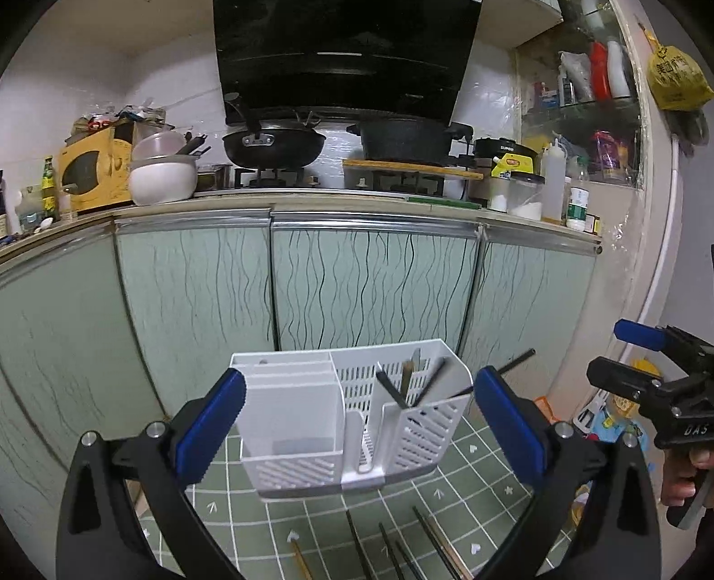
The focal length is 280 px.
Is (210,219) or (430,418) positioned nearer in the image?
(430,418)

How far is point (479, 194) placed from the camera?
2.751 ft

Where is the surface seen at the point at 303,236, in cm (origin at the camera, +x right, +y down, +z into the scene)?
(-10.7, -10.7, 54.5)

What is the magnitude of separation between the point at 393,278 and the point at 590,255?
0.59 metres

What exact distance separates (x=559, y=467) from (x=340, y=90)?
3.608 ft

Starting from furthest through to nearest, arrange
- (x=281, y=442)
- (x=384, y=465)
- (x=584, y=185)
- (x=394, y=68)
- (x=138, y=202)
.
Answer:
(x=394, y=68), (x=584, y=185), (x=138, y=202), (x=384, y=465), (x=281, y=442)

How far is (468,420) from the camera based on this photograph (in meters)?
0.42

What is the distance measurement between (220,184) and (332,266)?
24.55 inches

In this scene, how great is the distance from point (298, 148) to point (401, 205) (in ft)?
1.22

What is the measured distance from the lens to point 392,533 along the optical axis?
0.755 ft

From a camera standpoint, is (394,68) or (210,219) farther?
(394,68)

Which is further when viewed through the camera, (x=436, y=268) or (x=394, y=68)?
(x=394, y=68)

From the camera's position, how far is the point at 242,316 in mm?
598

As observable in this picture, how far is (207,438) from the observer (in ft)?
0.23

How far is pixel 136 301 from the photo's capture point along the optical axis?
1.859ft

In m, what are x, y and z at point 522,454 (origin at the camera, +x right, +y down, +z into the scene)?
(0.051, 0.050, 0.063)

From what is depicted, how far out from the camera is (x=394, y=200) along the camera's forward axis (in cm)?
55.4

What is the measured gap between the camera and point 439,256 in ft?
1.88

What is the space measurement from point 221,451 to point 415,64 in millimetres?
1148

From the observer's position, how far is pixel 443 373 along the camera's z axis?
1.011 ft

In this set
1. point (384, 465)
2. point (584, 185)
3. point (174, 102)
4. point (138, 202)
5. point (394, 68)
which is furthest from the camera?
point (174, 102)

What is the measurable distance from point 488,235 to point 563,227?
0.828ft

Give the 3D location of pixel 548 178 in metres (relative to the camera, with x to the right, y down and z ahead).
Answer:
(0.532, -0.315, 0.595)
